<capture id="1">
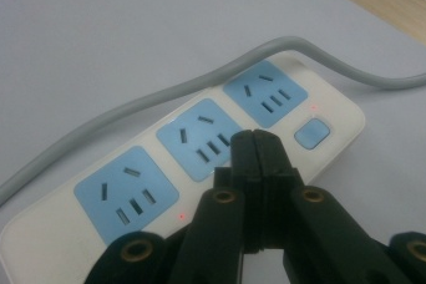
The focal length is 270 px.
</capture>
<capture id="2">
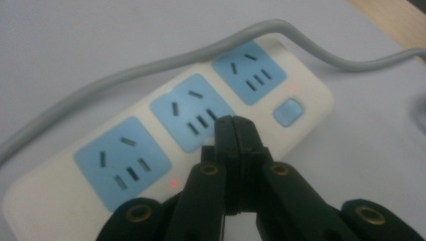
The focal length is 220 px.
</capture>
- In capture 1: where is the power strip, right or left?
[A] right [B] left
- B
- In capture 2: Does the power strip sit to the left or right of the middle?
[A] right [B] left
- B
